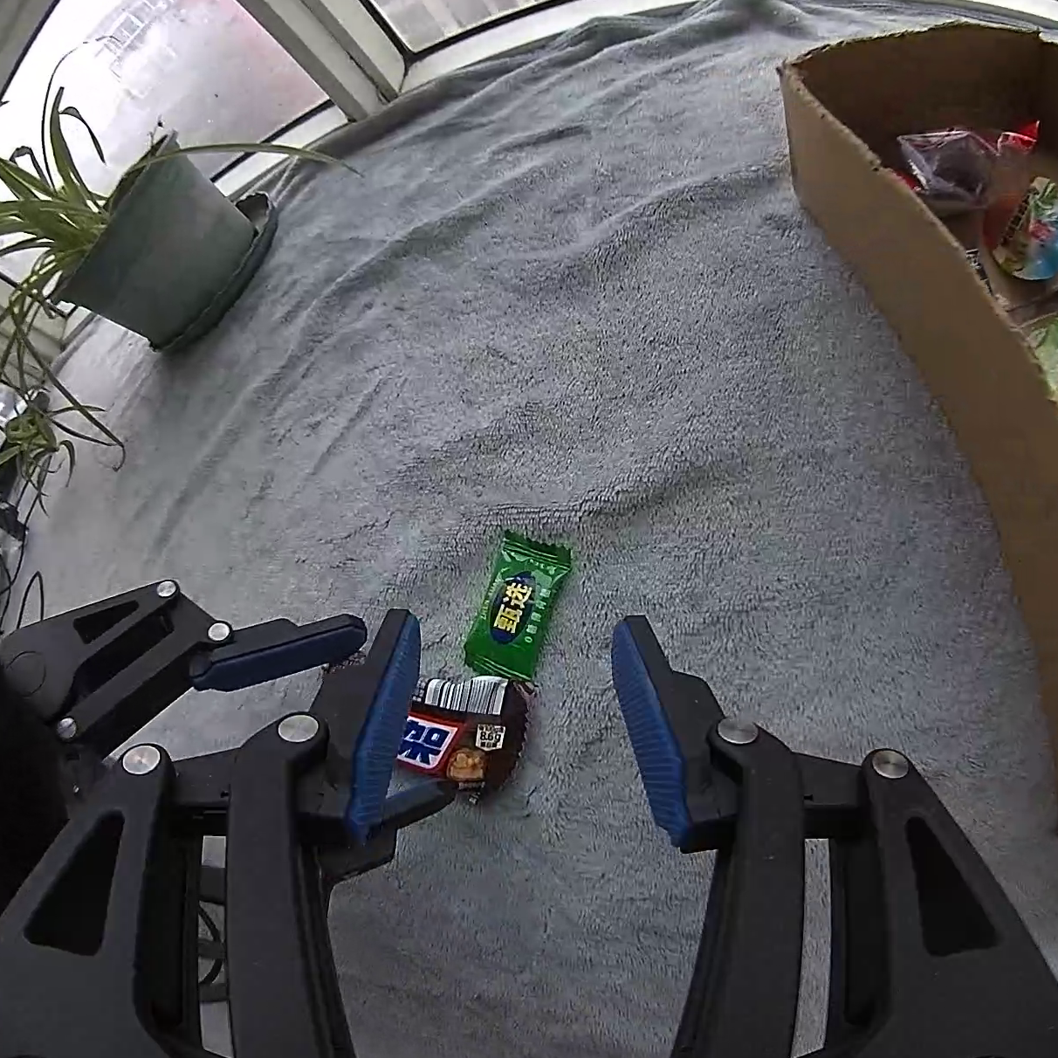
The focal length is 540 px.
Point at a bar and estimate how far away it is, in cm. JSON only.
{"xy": [467, 729], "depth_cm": 14.5}
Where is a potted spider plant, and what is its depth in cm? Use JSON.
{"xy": [155, 244], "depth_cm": 26.8}
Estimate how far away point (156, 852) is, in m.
0.047
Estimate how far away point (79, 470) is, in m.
0.397
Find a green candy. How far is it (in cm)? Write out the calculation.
Position in the image: (519, 607)
Endpoints: (493, 674), (540, 543)
Size in pixels = √((540 - 493)² + (674 - 543)²) = 139 px
Actual size ≈ 4.3 cm
Depth = focal length × actual size / size in pixels = 540 × 4.3 / 139 = 16.7 cm
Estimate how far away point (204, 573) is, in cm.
24.5
